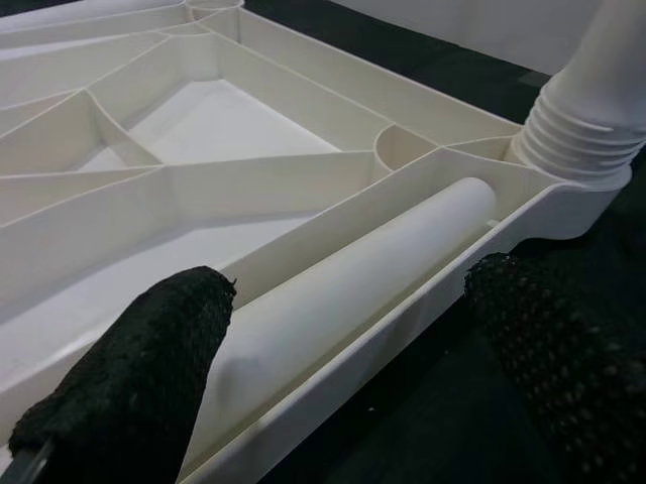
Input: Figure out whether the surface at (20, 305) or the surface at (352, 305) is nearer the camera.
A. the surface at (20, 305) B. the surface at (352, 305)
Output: B
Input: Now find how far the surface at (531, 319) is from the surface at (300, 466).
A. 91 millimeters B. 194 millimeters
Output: A
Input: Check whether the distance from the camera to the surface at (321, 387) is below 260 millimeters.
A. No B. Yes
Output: B
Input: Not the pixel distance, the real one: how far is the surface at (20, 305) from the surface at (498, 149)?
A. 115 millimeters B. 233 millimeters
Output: B
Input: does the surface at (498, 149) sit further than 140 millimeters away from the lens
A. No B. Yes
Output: B
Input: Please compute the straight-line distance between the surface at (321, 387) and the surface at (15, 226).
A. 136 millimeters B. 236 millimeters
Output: A
